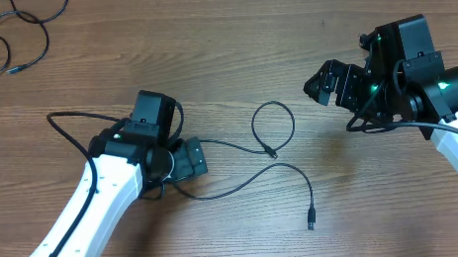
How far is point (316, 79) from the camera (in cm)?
70.7
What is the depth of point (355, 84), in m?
0.657
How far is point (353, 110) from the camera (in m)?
0.655
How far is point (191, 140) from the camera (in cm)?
78.1
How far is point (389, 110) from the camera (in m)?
0.616
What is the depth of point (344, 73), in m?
0.656
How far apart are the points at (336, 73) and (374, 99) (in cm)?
7.2
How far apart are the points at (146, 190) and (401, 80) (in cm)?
43.3
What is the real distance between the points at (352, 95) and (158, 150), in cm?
28.5
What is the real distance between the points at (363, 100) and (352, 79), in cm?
3.4
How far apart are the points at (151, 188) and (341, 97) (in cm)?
34.1
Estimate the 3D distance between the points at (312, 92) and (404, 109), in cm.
19.9
